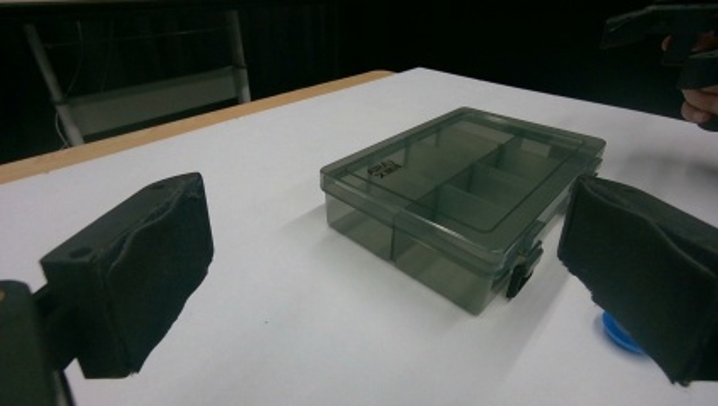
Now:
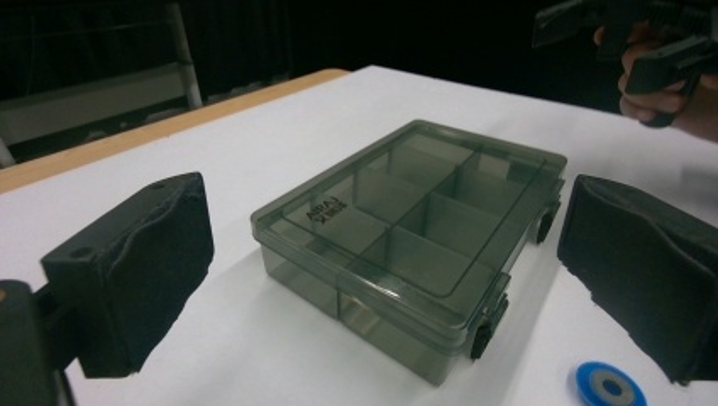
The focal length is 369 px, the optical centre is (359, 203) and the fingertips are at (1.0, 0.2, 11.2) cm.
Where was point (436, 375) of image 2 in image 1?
[475, 305]
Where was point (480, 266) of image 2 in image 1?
[517, 214]
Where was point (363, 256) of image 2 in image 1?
[417, 201]
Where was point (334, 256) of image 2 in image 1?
[393, 200]
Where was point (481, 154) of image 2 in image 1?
[523, 138]
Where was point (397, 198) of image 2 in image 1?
[445, 165]
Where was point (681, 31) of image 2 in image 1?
out of view
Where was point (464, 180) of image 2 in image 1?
[507, 155]
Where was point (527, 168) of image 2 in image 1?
[564, 150]
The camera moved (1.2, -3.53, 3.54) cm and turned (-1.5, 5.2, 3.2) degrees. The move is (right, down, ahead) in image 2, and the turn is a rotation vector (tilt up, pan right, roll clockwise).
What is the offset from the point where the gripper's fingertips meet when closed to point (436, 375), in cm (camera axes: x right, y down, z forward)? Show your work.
In image 1: (475, 305)
Lens distortion: small
Corrected for the turn = (475, 305) rotated by (1.5, -5.2, -3.2) degrees = (444, 287)
Parallax in y = 287 - 375 = -88 px
Pixels from centre = 287 - 203 = 84 px
Depth = (focal length × move down - pixels from centre × move ahead) / parallax = (369 × (-3.53) - 84 × 3.54) / (-88) = (-1302.57 - 297.36) / (-88) = -1599.93 / (-88) = 18.2 cm
Right of the camera = (x - centre x) × depth / focal length = (436 - 359) × 18.2 / 369 = 3.8 cm
Down from the camera = (y - centre y) × depth / focal length = (375 - 203) × 18.2 / 369 = 8.5 cm
From the fingertips = (right, down, depth) - fingertips = (3.8, 8.5, 18.2) - (1.0, 0.2, 11.2) = (2.8, 8.3, 7.0) cm
Between the fingers? no
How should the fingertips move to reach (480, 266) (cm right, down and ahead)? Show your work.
In image 1: (517, 214)
Lens distortion: small
Corrected for the turn = (517, 214) rotated by (1.5, -5.2, -3.2) degrees = (479, 197)
Parallax in y = 197 - 266 = -69 px
Pixels from centre = 197 - 203 = -6 px
Depth = (focal length × move down - pixels from centre × move ahead) / parallax = (369 × (-3.53) - (-6) × 3.54) / (-69) = (-1302.57 - (-21.24)) / (-69) = -1281.33 / (-69) = 18.6 cm
Right of the camera = (x - centre x) × depth / focal length = (480 - 359) × 18.6 / 369 = 6.1 cm
Down from the camera = (y - centre y) × depth / focal length = (266 - 203) × 18.6 / 369 = 3.2 cm
From the fingertips = (right, down, depth) - fingertips = (6.1, 3.2, 18.6) - (1.0, 0.2, 11.2) = (5.1, 3.0, 7.4) cm
Between the fingers? no
